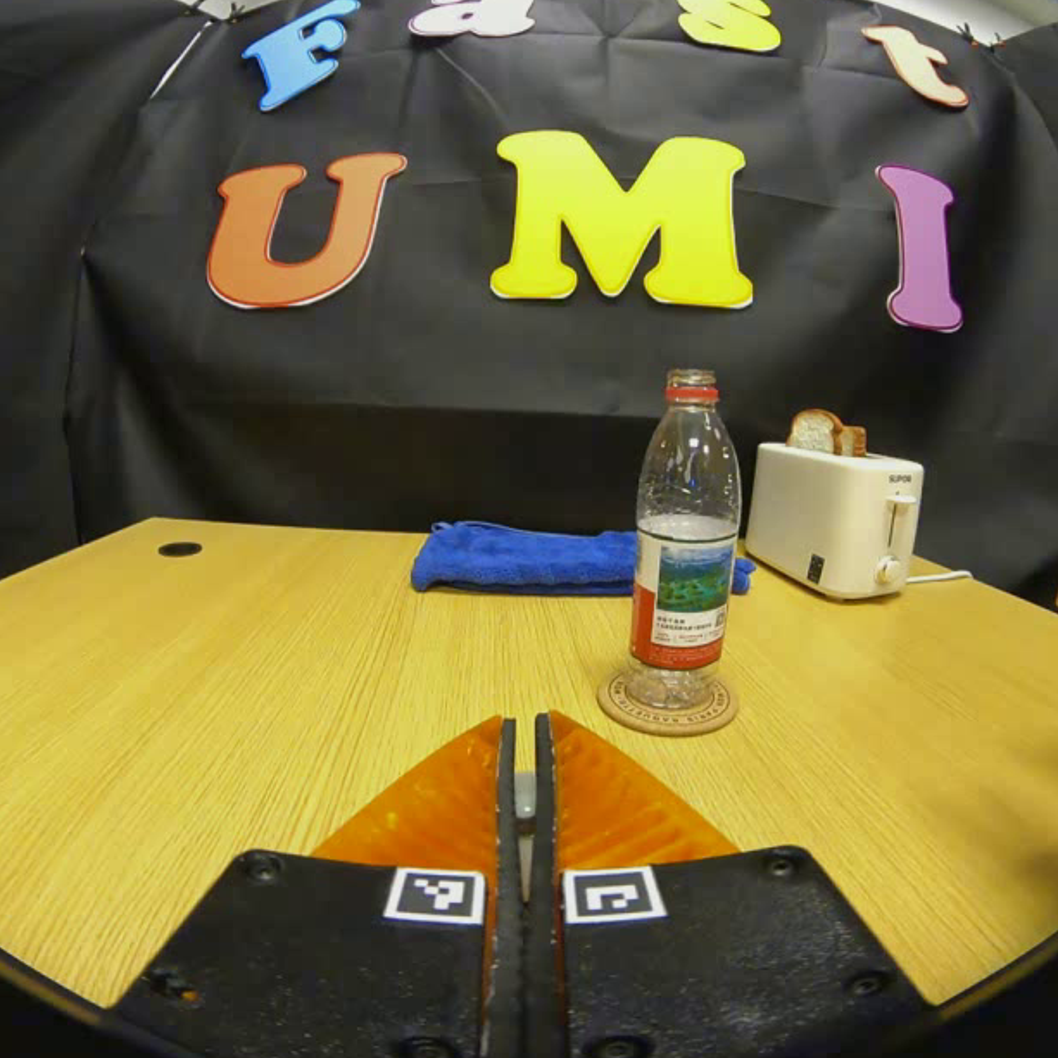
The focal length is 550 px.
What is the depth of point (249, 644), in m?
0.357
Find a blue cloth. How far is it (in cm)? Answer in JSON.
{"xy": [478, 558], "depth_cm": 53.9}
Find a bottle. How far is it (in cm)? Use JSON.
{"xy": [686, 489], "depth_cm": 28.5}
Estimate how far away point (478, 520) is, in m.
0.706
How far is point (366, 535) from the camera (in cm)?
68.8
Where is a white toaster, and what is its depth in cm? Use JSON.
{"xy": [832, 527], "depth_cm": 49.0}
